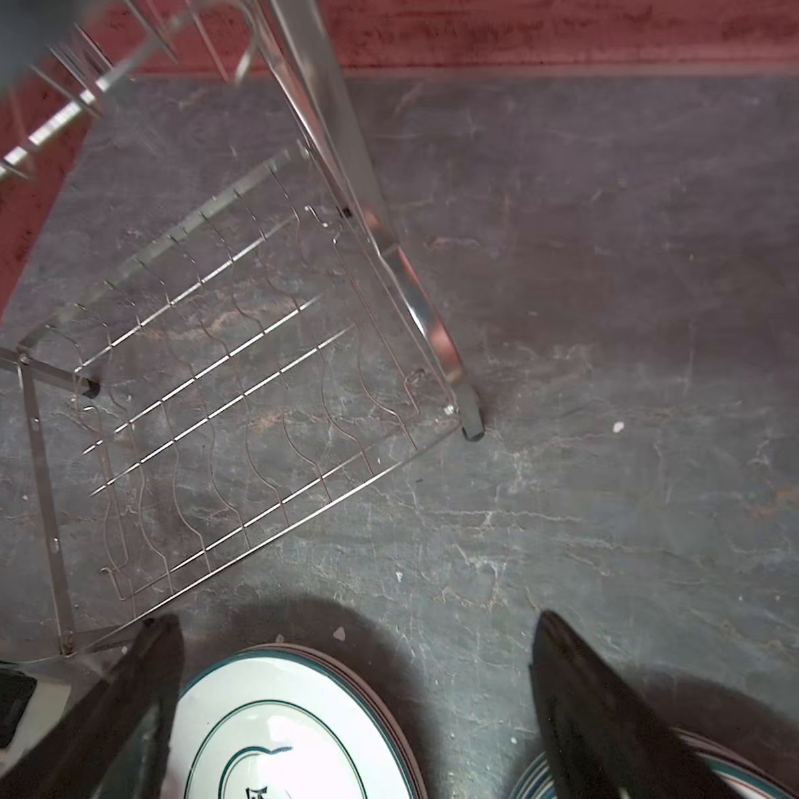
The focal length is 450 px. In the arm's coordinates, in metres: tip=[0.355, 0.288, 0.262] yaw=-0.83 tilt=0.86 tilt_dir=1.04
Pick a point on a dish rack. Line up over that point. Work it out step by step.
Dish rack: at (250, 373)
Going straight down, the gripper lands at: (460, 585)
Offset right in the picture ≈ -0.175 m
Offset up in the picture ≈ 0.168 m
Picture right, in the arm's axes = (cos(yaw), sin(yaw)) = (cos(-0.83), sin(-0.83)) = (0.675, -0.738)
Picture up, in the arm's axes = (-sin(yaw), cos(yaw)) = (0.738, 0.675)
Move = offset right · picture right + offset up · picture up = -0.175 · (0.675, -0.738) + 0.168 · (0.738, 0.675) = (0.006, 0.243) m
Goal = tip + move = (0.355, 0.288) + (0.006, 0.243) = (0.361, 0.531) m
Length of the move = √(0.006² + 0.243²) = 0.243 m
Already lined up (within 0.02 m)? 0.243 ≥ 0.02, so no
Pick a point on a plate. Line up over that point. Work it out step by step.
Plate: at (276, 734)
Going straight down, the gripper lands at: (460, 585)
Offset right in the picture ≈ -0.126 m
Offset up in the picture ≈ -0.088 m
Picture right, in the arm's axes = (cos(yaw), sin(yaw)) = (cos(-0.83), sin(-0.83)) = (0.675, -0.738)
Picture up, in the arm's axes = (-sin(yaw), cos(yaw)) = (0.738, 0.675)
Move = offset right · picture right + offset up · picture up = -0.126 · (0.675, -0.738) + (-0.088) · (0.738, 0.675) = (-0.150, 0.034) m
Goal = tip + move = (0.355, 0.288) + (-0.150, 0.034) = (0.205, 0.322) m
Length of the move = √((-0.150)² + 0.034²) = 0.154 m
Already lined up (within 0.02 m)? 0.154 ≥ 0.02, so no
